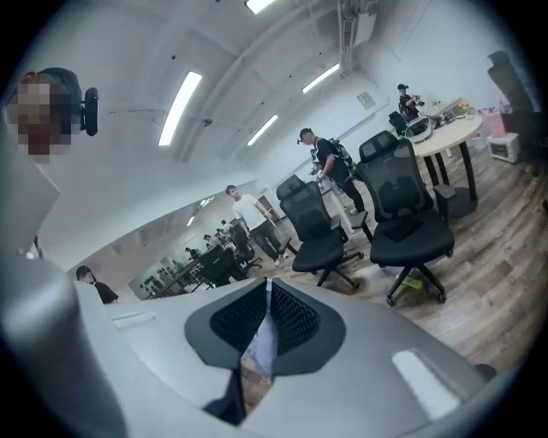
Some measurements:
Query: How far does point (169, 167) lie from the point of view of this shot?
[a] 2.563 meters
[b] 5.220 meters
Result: a
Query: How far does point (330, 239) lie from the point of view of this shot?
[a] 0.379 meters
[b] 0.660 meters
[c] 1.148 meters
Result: c
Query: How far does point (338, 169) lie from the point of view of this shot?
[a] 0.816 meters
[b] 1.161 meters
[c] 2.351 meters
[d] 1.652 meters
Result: d
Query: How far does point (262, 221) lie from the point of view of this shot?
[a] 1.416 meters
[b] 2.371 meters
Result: b
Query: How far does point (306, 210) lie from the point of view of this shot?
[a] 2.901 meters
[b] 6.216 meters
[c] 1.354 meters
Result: c
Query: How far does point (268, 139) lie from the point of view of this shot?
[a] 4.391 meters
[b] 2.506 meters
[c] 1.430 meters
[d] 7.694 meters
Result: a
